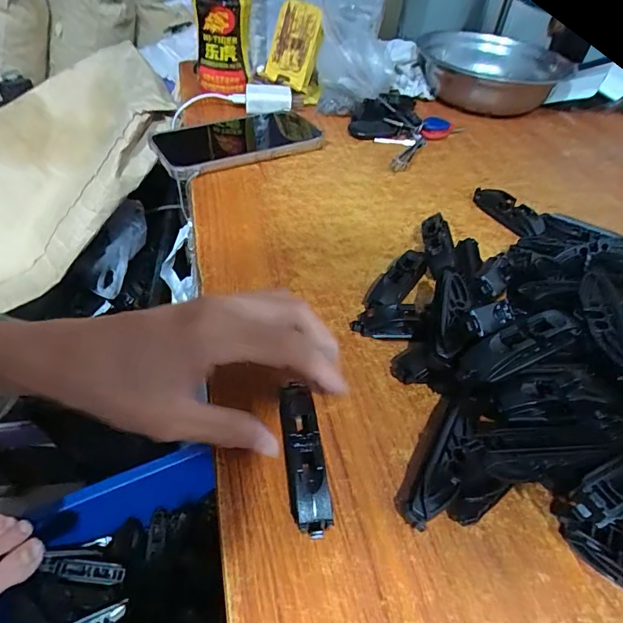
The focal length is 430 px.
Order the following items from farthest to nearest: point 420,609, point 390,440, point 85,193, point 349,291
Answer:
1. point 85,193
2. point 349,291
3. point 390,440
4. point 420,609

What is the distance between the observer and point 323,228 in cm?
36.4

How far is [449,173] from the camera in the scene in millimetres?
439

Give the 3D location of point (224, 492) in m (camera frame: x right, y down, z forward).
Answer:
(-0.042, 0.088, 0.210)

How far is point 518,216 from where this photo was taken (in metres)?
0.38

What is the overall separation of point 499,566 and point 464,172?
0.37 meters

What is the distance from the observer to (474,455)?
0.696 ft

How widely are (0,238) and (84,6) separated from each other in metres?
0.77

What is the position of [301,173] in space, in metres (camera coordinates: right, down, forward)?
(-0.010, -0.135, 0.424)

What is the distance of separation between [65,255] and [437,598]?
0.67 m

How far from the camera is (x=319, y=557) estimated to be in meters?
0.19

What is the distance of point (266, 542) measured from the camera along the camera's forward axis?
0.20m

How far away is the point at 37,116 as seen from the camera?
0.68 meters

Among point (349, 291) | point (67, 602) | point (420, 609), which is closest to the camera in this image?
point (420, 609)

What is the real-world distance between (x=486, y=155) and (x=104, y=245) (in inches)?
25.78

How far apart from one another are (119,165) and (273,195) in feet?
1.21

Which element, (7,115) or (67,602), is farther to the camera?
(7,115)

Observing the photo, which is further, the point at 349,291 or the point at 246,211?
the point at 246,211

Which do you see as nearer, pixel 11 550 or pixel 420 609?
pixel 420 609

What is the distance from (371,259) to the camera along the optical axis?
0.34 meters

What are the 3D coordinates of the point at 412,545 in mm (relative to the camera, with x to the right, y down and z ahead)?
(46, 107, 199)

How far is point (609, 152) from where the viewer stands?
0.50 metres

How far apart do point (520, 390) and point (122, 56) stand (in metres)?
0.79
